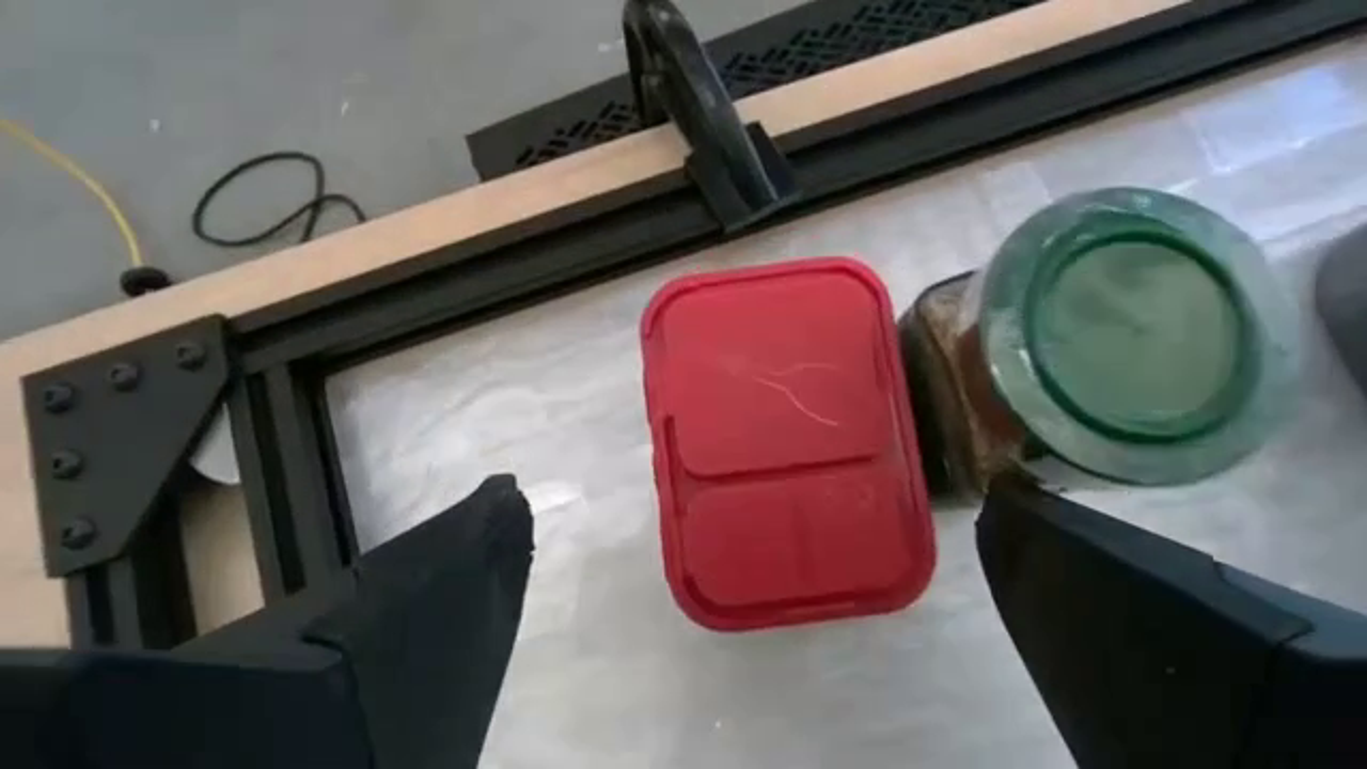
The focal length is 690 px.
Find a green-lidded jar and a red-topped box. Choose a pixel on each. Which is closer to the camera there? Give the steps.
Green-lidded jar: pixel (1133, 330), depth ≈ 10.0 cm
Red-topped box: pixel (789, 436), depth ≈ 12.1 cm
Compare the depths: 10.0 < 12.1
Closer: green-lidded jar
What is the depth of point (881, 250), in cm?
21.7
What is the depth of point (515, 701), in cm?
19.8
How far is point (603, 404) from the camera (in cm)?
21.4
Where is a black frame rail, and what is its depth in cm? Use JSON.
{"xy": [537, 257], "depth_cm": 21.3}
